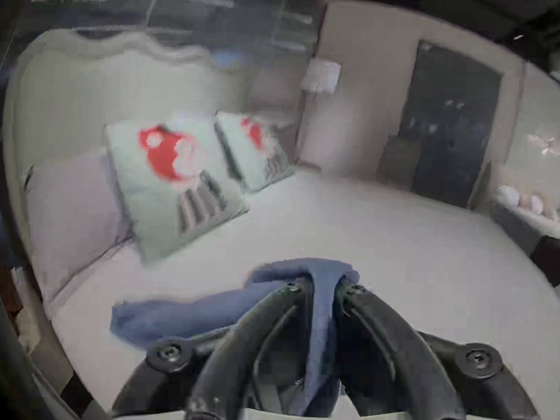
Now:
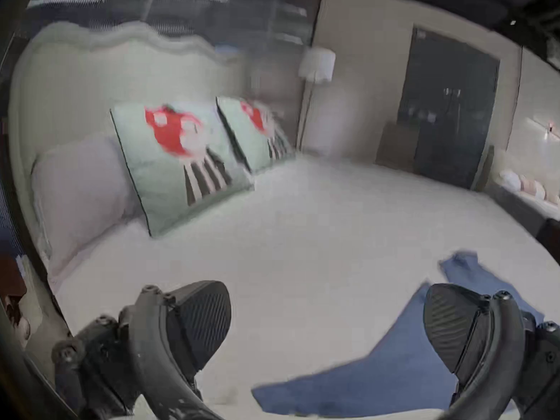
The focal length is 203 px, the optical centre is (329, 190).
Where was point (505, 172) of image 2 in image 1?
[503, 187]
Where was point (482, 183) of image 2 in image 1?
[479, 199]
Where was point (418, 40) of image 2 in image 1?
[422, 52]
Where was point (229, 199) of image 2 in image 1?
[224, 225]
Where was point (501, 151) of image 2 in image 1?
[499, 165]
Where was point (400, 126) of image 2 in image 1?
[402, 139]
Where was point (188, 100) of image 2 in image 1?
[185, 117]
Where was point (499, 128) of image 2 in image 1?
[501, 143]
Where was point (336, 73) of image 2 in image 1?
[340, 85]
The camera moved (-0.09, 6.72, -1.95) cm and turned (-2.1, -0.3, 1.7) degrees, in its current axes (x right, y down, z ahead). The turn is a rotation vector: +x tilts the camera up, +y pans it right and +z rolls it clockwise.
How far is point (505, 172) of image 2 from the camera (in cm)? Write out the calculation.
Match in image 1: (503, 187)
Lens distortion: too large to triangulate
Estimated depth ≈ 219.1 cm
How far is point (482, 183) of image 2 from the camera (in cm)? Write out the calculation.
Match in image 1: (479, 199)
Lens distortion: too large to triangulate
Estimated depth ≈ 253.1 cm
